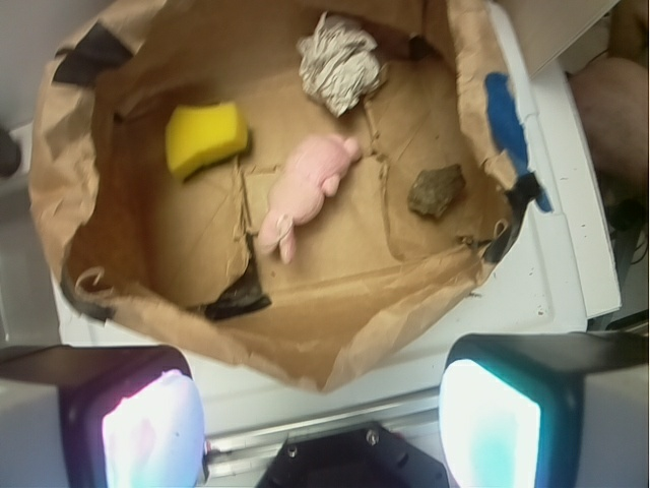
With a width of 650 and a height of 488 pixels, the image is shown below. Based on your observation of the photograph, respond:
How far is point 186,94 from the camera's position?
0.263 metres

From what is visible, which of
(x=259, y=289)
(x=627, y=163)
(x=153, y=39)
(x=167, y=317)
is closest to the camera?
(x=167, y=317)

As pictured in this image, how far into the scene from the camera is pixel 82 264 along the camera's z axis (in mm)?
140

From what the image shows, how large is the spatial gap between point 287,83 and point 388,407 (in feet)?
0.864

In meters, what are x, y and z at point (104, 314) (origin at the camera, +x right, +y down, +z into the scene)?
(-0.083, 0.027, 0.132)

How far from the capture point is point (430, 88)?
259mm

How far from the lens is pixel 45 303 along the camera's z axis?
0.289 m

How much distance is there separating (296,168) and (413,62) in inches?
5.39

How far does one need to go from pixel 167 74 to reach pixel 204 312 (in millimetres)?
183

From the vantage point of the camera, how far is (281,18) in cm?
23.7

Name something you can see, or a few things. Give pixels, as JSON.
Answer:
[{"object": "paper bag", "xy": [345, 337]}]

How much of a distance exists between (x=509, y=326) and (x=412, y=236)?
0.343 feet

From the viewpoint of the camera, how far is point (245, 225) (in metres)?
0.252

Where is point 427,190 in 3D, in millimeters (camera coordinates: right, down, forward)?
(82, -40, 232)

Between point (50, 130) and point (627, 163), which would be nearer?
point (50, 130)

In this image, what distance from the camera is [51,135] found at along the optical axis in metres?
0.156

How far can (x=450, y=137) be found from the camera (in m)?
0.256

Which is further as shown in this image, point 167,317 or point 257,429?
point 257,429
